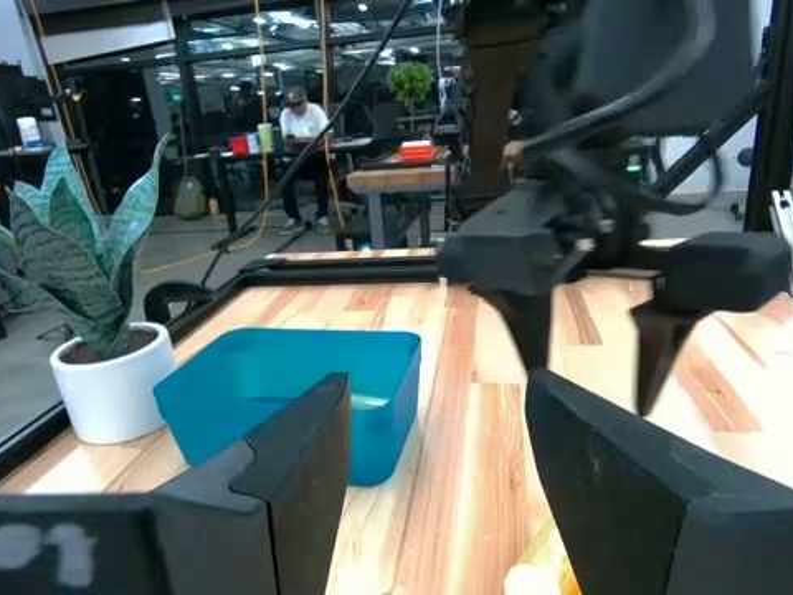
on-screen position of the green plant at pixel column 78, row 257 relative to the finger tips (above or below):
above
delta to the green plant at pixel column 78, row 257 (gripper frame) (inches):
9.6 left, then 1.8 down, then 11.1 forward
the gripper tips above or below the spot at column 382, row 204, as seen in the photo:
below
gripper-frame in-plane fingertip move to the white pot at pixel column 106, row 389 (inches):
9.8 left, then 6.3 down
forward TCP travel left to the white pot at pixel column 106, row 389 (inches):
11.4
